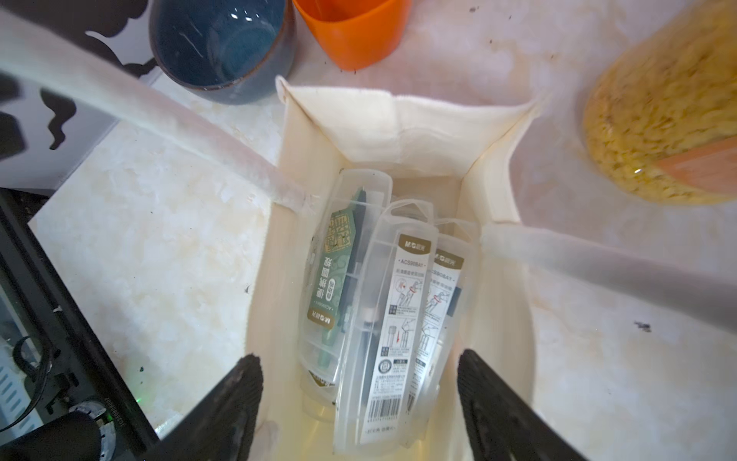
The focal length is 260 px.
Query: Give the depth of the orange cup located at (357,29) relative to the camera. (in centimetres)
Result: approximately 22.2cm
Query: How far from the camera would you say the white label located at (410,263) is (centimetres)?
Result: approximately 15.8cm
Query: Quick check: how far is the white label located at (410,263) from the green label located at (334,260) (centimetres)?
Result: approximately 4.9cm
Query: Can the hand, opened 5cm, get around the green label located at (334,260)?
Result: yes
